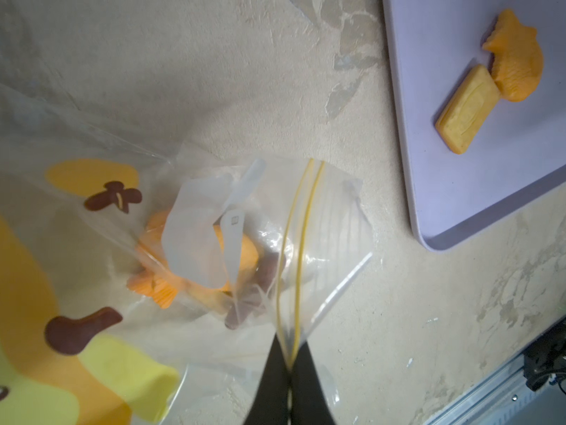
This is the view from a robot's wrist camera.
What is the depth value of the orange fish-shaped biscuit near (515, 55)? Answer in centimeters.
=> 17.3
Measure how far the orange fish-shaped biscuit near (515, 55) and the point at (338, 53) are from each other. Answer in centimeters.
=> 14.9
What distance is the yellow rectangular biscuit near (466, 110) from the camera at? Answer in centimeters.
=> 17.7
Which is nearest the camera out of the point at (456, 182) and the point at (338, 53)?
=> point at (338, 53)
How far off is the point at (522, 39) from whoever took this picture? Answer in centimeters.
=> 17.2
Work out how far the point at (32, 278) is from the camera's viewpoint. Answer in centimeters.
=> 12.5
The point at (73, 375) further away than the point at (421, 108)?
=> no
Give the depth of the point at (269, 72) relative to the camera. Answer in centimeters.
=> 14.1
